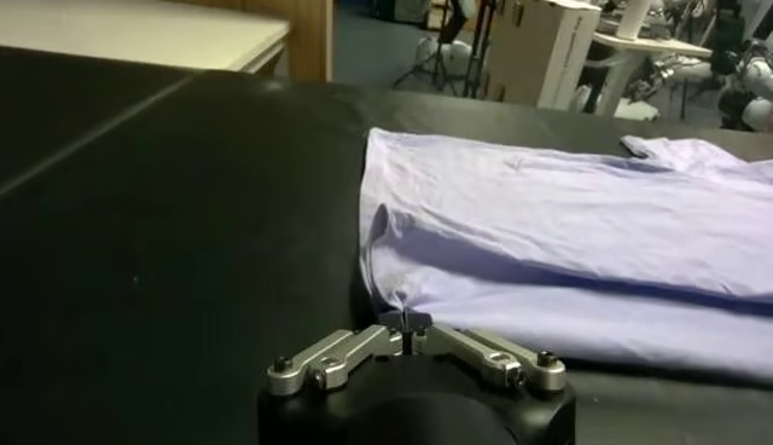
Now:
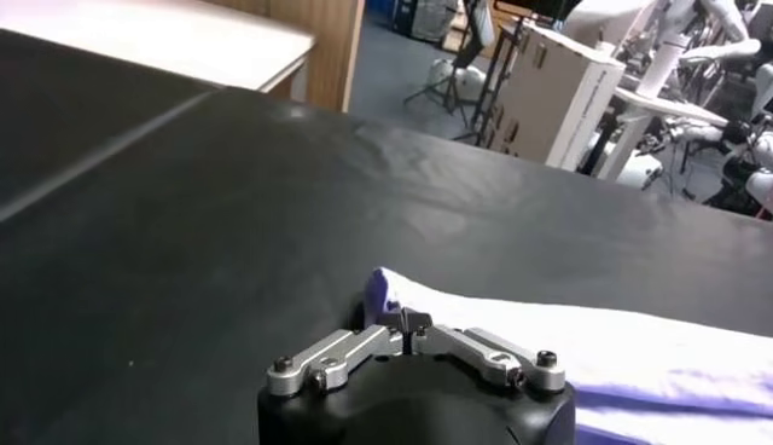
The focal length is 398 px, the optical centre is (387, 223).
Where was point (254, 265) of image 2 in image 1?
[242, 206]
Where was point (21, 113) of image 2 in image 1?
[18, 110]
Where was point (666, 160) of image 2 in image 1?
[663, 107]
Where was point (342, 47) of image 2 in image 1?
[317, 28]
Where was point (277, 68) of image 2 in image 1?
[255, 53]
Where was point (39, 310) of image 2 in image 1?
[56, 253]
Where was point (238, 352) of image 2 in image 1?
[232, 270]
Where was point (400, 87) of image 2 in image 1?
[387, 71]
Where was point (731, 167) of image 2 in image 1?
[726, 101]
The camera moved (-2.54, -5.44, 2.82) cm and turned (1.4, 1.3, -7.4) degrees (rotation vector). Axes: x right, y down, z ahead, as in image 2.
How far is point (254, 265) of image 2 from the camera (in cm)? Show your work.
Same point in image 1: (242, 206)
Lens distortion: small
With the camera's turn undone = (242, 206) rotated by (-1.4, -1.3, 7.4) degrees = (235, 196)
Disparity in y = 196 − 265 = -69 px
Pixels from centre = 196 − 223 = -27 px
Depth = (focal length × move down − pixels from centre × move ahead) ÷ disparity = (398 × (-5.44) − (-27) × 2.82) ÷ (-69) = (-2165.12 − (-76.14)) ÷ (-69) = -2088.98 ÷ (-69) = 30.3 cm
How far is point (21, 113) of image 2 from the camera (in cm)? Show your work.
Same point in image 1: (18, 110)
Lens distortion: small
With the camera's turn undone = (18, 110) rotated by (-1.4, -1.3, 7.4) degrees = (21, 71)
Disparity in y = 71 − 113 = -42 px
Pixels from centre = 71 − 223 = -152 px
Depth = (focal length × move down − pixels from centre × move ahead) ÷ disparity = (398 × (-5.44) − (-152) × 2.82) ÷ (-42) = (-2165.12 − (-428.64)) ÷ (-42) = -1736.48 ÷ (-42) = 41.3 cm
